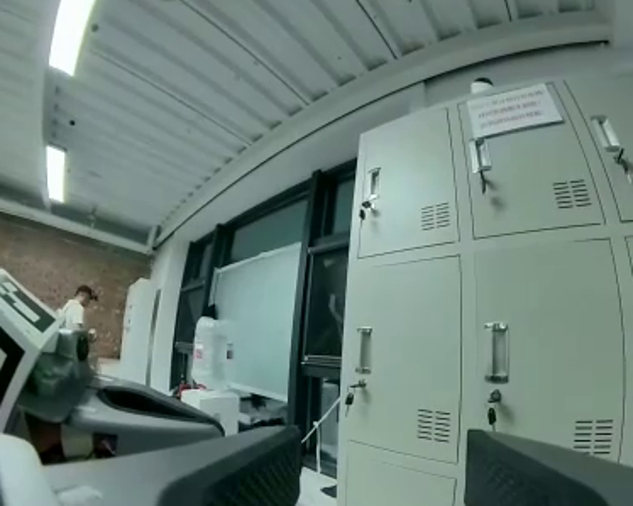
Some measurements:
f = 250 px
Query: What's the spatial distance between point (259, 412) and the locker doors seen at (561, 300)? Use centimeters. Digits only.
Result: 224.8
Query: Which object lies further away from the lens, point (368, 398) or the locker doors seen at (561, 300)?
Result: point (368, 398)
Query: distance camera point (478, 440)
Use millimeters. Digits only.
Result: 69
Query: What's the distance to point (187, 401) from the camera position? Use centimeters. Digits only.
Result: 140.6
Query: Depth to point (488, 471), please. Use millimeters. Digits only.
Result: 56
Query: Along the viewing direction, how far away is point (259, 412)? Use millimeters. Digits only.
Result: 1925
